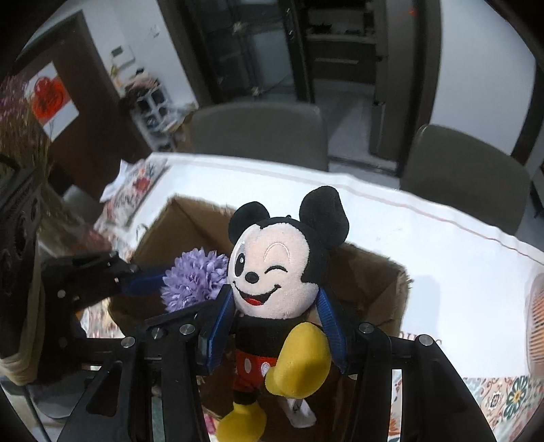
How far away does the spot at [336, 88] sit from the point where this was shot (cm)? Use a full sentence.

From the lens, the spot at [336, 88] is about 229.9 centimetres away.

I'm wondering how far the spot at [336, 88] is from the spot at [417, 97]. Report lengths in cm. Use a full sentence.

A straight line from the spot at [417, 97] to the spot at [336, 88] would be 198.5 centimetres long.

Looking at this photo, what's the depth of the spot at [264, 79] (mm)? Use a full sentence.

Seen from the camera, the spot at [264, 79] lies at a depth of 1116 millimetres.

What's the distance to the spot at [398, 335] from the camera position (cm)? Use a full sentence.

Along the camera's viewing axis, the spot at [398, 335] is 10.5 centimetres out.

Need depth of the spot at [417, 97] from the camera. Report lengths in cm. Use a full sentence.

The spot at [417, 97] is at a depth of 76.3 centimetres.

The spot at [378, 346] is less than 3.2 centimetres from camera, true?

no

